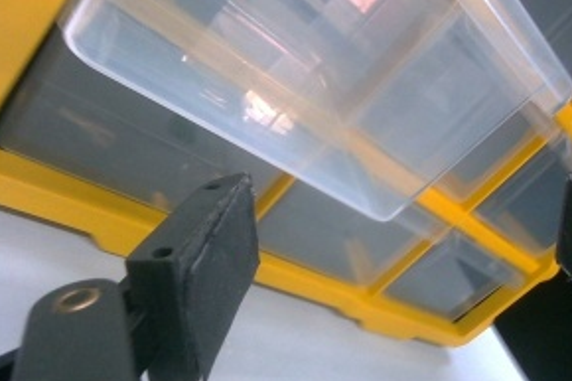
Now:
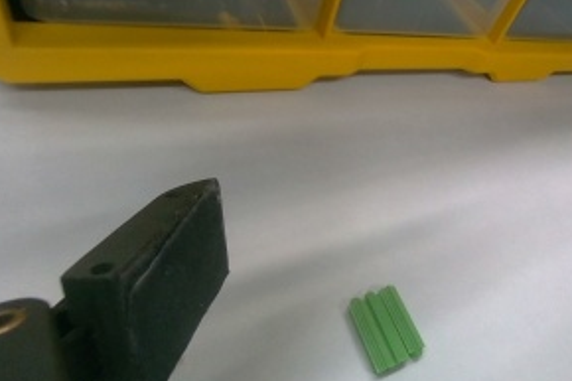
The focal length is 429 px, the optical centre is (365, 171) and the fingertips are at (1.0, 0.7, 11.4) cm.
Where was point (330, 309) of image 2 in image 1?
out of view
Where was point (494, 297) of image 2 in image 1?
out of view
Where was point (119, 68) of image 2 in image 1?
[40, 206]
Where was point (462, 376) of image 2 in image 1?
out of view
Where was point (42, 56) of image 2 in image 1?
out of view
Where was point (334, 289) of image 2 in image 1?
out of view
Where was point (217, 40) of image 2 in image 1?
[139, 214]
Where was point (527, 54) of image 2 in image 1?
[395, 314]
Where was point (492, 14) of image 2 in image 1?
[377, 271]
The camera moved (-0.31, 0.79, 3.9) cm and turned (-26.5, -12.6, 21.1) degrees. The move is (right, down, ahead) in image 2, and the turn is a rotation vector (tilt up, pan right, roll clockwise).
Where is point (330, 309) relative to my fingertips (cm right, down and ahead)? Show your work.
In image 1: out of view, so can't triangulate
Depth by eye ≈ 14.7 cm
Right of the camera = (x - centre x) × depth / focal length = (330 - 365) × 14.7 / 429 = -1.2 cm
Down from the camera = (y - centre y) × depth / focal length = (309 - 171) × 14.7 / 429 = 4.7 cm
Offset = (right, down, depth) - fingertips = (-1.2, 4.7, 14.7) - (1.0, 0.7, 11.4) = (-2.2, 4.0, 3.3) cm
If I closed now, would that point be between the fingertips? no
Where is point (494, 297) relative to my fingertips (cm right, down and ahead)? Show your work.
In image 1: out of view, so can't triangulate
Depth by eye ≈ 17.4 cm
Right of the camera = (x - centre x) × depth / focal length = (494 - 365) × 17.4 / 429 = 5.2 cm
Down from the camera = (y - centre y) × depth / focal length = (297 - 171) × 17.4 / 429 = 5.1 cm
Offset = (right, down, depth) - fingertips = (5.2, 5.1, 17.4) - (1.0, 0.7, 11.4) = (4.2, 4.4, 6.0) cm
If I closed now, would that point be between the fingertips? no
